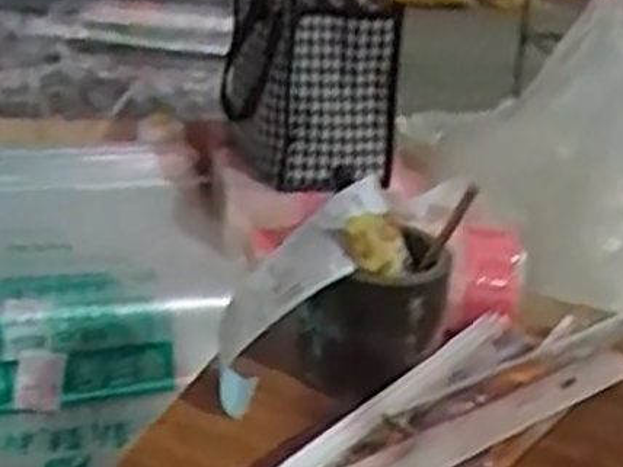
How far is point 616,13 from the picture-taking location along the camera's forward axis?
122.6 centimetres

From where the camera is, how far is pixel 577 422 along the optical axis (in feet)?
2.001

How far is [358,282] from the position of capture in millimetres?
621

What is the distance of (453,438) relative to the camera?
0.570 meters

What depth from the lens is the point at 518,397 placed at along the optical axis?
0.617m

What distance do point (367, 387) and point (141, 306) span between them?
53.9 cm

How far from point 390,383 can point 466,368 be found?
0.202 ft

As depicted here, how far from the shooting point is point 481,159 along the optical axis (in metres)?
1.326

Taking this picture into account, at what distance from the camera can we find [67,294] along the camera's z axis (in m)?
1.063

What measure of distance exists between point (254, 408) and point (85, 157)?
0.795m

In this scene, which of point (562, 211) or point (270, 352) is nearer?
point (270, 352)

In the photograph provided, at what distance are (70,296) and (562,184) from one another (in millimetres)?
654

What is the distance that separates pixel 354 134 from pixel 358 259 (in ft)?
2.286

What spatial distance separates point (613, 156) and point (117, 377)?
2.257ft

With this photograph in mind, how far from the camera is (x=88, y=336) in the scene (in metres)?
1.059

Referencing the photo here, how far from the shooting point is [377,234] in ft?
2.004

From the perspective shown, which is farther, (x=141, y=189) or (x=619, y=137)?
(x=141, y=189)

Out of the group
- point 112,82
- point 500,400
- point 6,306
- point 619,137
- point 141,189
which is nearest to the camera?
point 500,400

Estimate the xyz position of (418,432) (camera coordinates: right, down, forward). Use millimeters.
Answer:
(63, 118, 572)

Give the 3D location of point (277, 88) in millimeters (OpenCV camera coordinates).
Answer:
(-45, -190, 1254)

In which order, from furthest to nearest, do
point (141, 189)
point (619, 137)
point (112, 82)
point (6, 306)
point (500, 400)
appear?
1. point (112, 82)
2. point (141, 189)
3. point (619, 137)
4. point (6, 306)
5. point (500, 400)

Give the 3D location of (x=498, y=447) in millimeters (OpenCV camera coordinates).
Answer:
(110, 126, 572)

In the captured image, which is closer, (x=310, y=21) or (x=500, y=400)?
(x=500, y=400)
